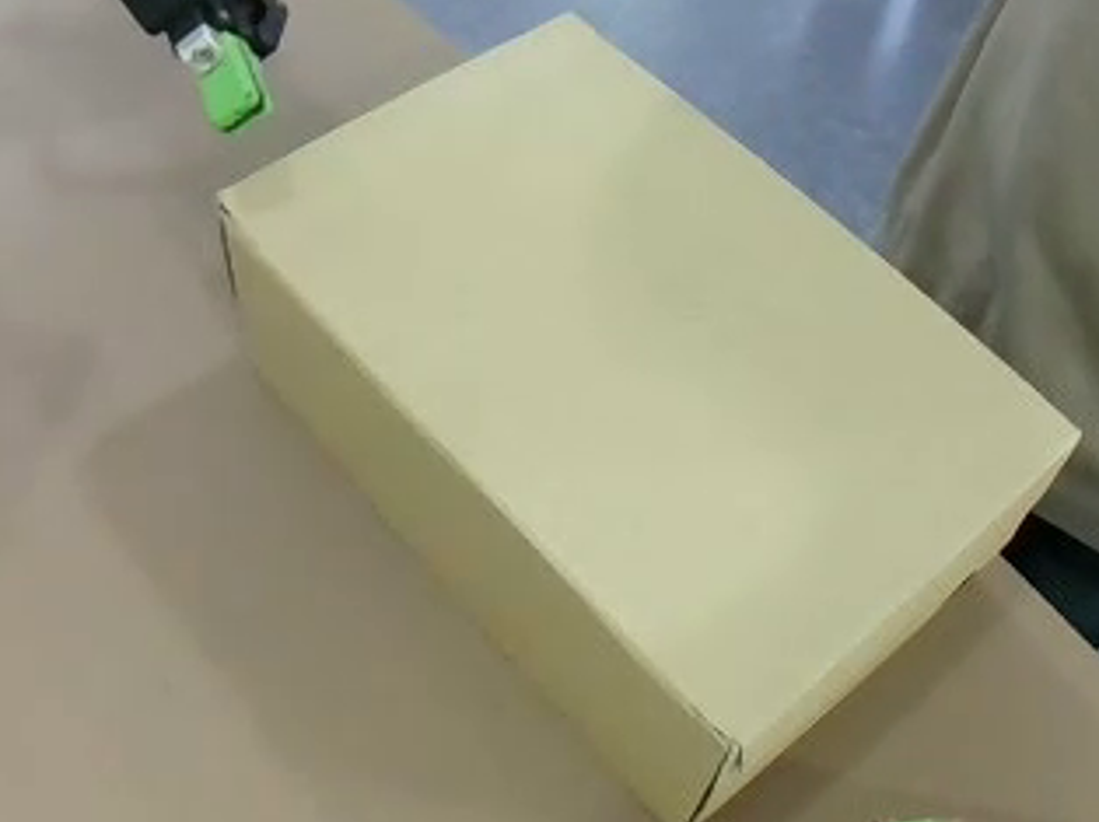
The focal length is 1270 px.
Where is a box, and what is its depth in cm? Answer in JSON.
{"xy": [691, 445], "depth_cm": 48.8}
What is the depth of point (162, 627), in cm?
56.5
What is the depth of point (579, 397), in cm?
49.8
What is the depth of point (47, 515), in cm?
59.4
